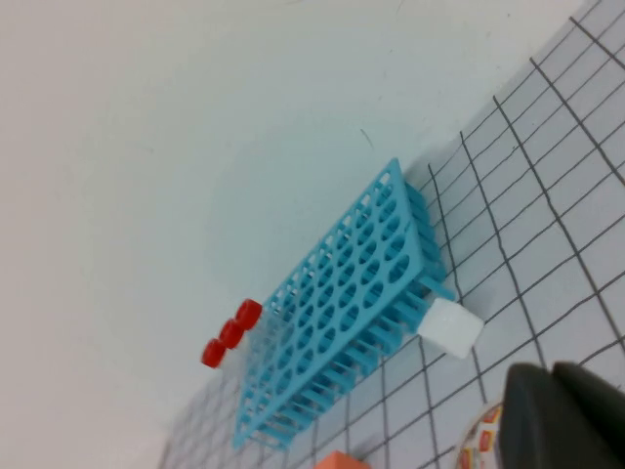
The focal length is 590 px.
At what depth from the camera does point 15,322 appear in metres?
0.793

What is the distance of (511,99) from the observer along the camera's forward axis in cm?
51.9

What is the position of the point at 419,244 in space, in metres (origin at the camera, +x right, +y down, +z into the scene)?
(0.085, 0.003, 0.438)

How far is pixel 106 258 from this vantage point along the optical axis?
27.94 inches

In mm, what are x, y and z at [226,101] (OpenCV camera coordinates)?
(-76, -135, 568)

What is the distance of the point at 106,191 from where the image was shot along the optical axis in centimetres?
64.4

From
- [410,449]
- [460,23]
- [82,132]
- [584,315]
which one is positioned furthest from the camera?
[82,132]

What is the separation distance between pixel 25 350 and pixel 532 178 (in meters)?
0.705

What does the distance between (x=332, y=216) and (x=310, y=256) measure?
5.9 cm

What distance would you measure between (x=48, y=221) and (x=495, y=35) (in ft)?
1.672

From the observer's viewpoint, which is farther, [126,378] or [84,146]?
[126,378]

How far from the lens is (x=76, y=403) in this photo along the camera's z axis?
2.928 feet

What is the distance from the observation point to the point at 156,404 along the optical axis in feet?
2.899

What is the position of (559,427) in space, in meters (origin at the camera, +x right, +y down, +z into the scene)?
(0.037, 0.027, 0.087)

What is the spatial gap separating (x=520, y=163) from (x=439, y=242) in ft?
0.295

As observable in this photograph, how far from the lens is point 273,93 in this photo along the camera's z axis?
0.559 m

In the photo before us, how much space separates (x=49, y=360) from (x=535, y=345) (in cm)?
70.0

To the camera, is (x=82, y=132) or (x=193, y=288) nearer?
(x=82, y=132)

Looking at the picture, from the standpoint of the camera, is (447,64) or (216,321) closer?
(447,64)

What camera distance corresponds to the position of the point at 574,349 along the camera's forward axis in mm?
330

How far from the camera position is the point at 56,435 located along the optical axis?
0.950 metres

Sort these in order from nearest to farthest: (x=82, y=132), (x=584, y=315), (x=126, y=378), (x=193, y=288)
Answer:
(x=584, y=315) → (x=82, y=132) → (x=193, y=288) → (x=126, y=378)

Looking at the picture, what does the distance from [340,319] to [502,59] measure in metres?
0.274
